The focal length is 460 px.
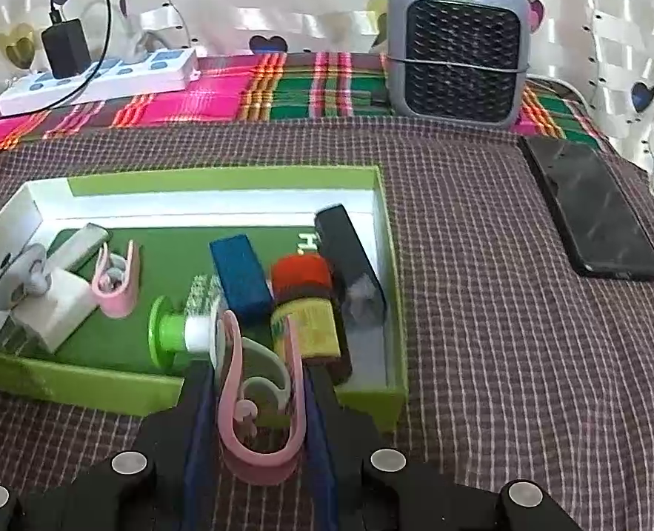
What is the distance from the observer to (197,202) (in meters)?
0.274

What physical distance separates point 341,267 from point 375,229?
2.31 inches

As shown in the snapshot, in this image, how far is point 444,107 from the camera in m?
0.347

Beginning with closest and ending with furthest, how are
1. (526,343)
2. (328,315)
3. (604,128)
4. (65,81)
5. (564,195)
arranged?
(328,315) → (526,343) → (564,195) → (65,81) → (604,128)

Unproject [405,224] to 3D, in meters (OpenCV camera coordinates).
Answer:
(0.049, -0.025, 0.280)

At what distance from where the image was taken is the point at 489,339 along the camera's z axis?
0.218 meters

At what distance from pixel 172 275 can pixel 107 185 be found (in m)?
0.082

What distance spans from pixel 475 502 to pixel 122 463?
6.5 cm

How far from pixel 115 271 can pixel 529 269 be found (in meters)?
0.236

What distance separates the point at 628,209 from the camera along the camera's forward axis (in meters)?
0.284

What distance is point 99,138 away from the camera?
348 millimetres

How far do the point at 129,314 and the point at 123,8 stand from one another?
0.441 meters

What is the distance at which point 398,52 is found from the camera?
33.2 centimetres

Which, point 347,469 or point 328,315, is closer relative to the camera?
point 347,469

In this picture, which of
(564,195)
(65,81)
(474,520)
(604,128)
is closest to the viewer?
(474,520)

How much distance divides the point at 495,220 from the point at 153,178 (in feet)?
0.724

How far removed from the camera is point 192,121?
0.382m

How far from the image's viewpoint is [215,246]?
9.38 inches

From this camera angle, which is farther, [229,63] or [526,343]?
[229,63]

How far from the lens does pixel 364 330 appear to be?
0.710 ft

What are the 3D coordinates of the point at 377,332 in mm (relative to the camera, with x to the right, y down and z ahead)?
(25, 32, 217)

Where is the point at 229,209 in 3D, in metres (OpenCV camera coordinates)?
(-0.060, -0.035, 0.277)
